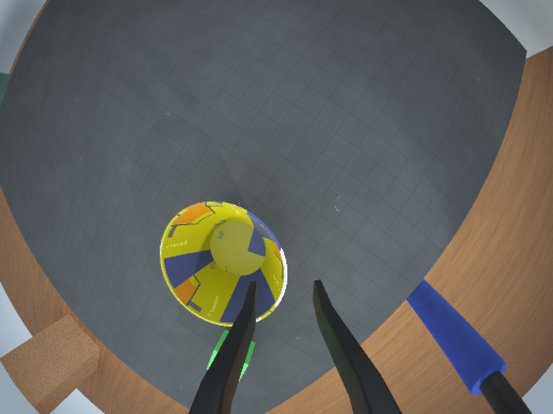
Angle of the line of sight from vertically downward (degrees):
10
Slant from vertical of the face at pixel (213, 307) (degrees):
21
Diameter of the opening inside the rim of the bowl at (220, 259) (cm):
11.0
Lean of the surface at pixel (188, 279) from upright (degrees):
22
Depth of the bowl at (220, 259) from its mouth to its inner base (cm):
5.8
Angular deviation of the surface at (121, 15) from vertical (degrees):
90
